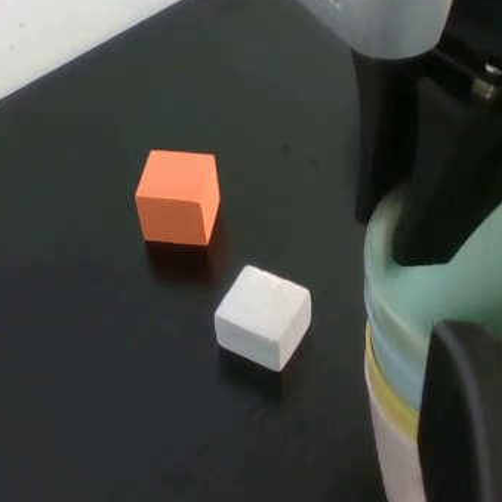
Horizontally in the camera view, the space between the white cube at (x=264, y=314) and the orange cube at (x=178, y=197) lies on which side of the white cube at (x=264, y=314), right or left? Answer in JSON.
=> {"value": "left"}
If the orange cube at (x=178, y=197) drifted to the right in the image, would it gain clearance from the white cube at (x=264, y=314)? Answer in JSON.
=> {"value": "no"}
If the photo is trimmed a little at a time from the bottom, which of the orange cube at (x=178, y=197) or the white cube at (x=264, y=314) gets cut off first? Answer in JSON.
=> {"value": "the white cube"}
